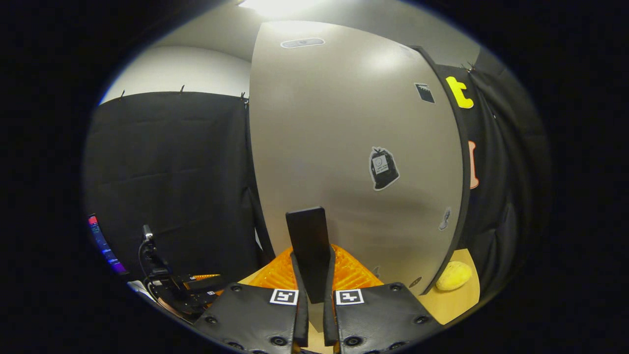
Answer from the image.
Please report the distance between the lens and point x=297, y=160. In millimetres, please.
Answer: 160
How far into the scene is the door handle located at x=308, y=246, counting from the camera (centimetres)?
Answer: 12.1
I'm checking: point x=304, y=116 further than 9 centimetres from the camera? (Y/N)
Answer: Y
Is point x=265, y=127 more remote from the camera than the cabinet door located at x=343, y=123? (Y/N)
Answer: Y
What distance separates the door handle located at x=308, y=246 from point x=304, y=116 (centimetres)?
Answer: 14.4
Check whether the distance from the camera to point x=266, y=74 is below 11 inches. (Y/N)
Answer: Y
